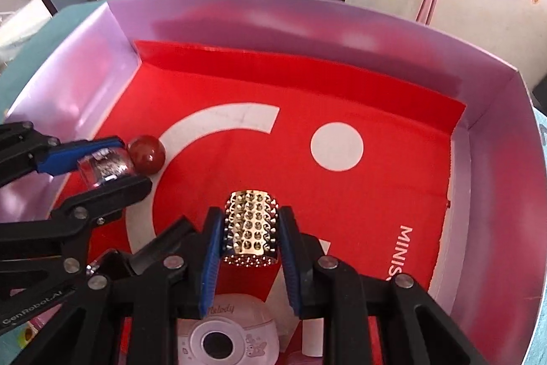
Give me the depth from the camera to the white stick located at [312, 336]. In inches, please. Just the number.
3.4
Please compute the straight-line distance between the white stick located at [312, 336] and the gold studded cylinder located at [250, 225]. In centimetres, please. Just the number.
5.9
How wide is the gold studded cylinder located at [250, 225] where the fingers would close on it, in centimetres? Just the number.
2.2
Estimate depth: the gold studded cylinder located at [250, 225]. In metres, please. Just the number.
0.104
